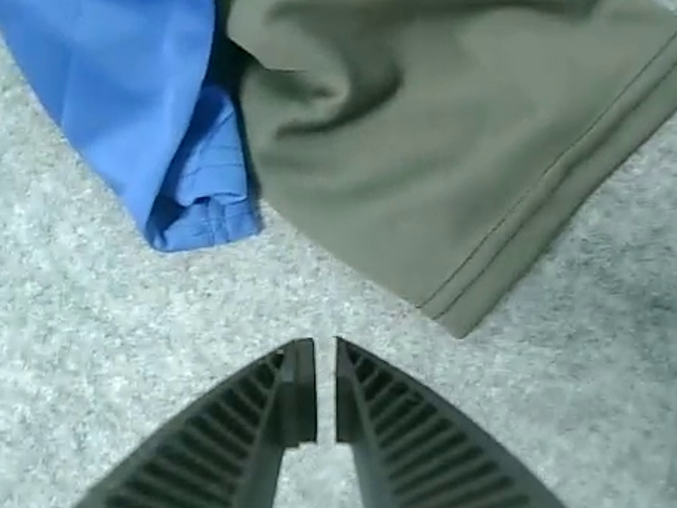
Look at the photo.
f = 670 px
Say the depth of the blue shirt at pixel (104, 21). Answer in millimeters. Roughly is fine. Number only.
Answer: 223
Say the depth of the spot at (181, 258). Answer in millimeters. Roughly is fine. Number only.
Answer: 265
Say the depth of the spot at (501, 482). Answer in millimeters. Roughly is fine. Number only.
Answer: 91
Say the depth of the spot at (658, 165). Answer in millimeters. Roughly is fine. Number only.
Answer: 244
